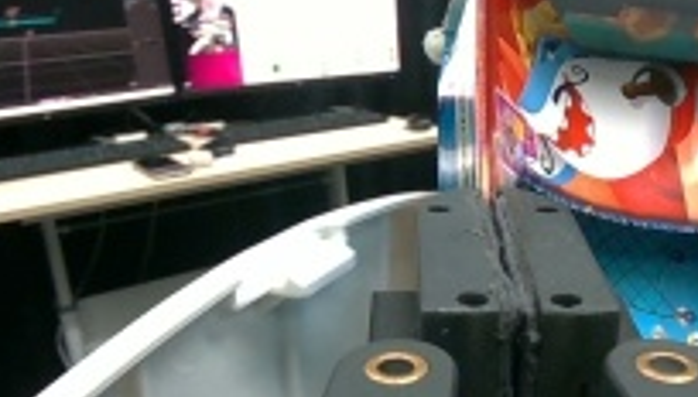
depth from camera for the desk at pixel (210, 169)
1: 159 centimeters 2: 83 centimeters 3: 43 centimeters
1

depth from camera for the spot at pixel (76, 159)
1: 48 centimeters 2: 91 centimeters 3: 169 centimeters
3

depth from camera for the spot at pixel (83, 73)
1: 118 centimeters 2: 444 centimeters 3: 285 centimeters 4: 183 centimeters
4

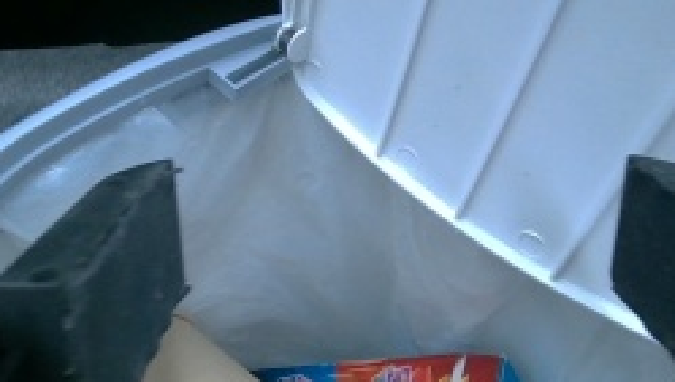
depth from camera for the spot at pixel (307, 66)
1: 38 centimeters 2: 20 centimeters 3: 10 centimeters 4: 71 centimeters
2

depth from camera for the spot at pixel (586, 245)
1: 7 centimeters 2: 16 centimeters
2

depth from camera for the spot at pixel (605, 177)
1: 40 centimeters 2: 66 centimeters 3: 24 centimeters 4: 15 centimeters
4

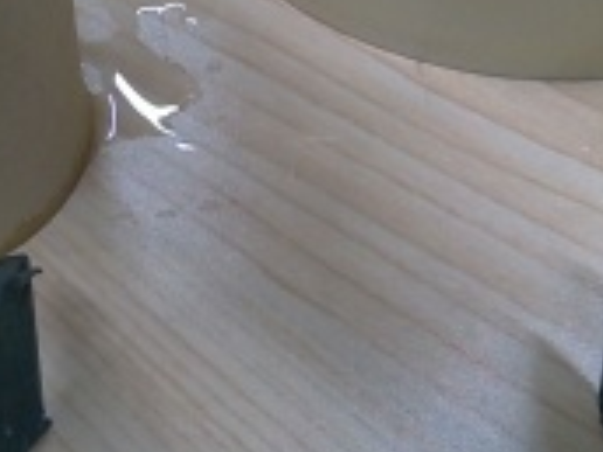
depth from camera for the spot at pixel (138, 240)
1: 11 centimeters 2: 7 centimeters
1

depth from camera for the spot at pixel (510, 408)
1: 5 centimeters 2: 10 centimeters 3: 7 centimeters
2

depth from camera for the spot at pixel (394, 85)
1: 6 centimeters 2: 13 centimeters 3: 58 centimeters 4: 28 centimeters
2

